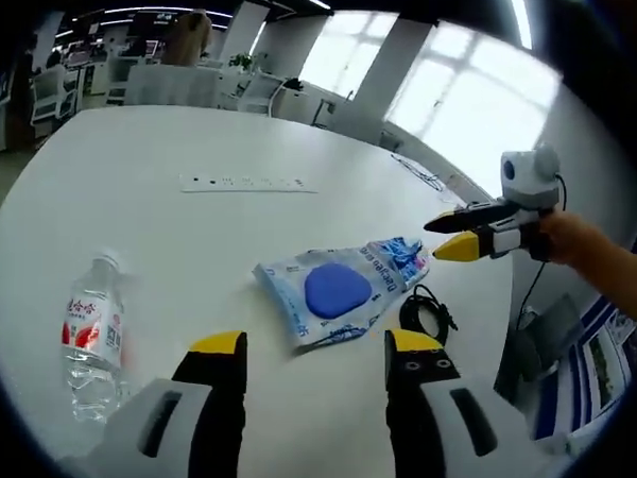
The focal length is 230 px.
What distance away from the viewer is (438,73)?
71.80 inches

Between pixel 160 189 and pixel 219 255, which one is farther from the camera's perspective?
pixel 160 189

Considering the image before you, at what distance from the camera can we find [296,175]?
0.521 meters

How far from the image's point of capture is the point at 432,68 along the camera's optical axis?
6.092 ft

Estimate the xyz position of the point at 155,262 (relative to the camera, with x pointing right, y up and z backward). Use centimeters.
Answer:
(-19.2, -2.9, -21.2)

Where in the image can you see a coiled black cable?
[427,313]

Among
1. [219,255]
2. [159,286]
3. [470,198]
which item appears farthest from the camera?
[470,198]

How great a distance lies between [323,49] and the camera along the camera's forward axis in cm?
308.4

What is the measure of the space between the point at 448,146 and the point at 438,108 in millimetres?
473

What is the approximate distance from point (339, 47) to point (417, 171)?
3.242m

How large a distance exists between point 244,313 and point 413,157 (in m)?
2.621

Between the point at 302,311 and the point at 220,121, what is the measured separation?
691 millimetres

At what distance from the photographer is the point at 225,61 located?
369.8cm

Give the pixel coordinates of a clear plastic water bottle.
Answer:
[92,338]

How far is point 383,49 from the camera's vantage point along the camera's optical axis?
2213 mm

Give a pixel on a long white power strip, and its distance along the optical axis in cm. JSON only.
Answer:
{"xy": [248, 184], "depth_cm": 41.0}

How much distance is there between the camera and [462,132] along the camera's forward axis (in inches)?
72.26

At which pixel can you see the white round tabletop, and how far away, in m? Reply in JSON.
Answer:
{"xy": [130, 226], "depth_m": 0.222}

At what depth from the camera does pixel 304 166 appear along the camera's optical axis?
58.6 centimetres

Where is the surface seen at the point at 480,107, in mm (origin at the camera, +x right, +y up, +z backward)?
(1726, 1374, -1589)

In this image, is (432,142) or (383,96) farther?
(383,96)
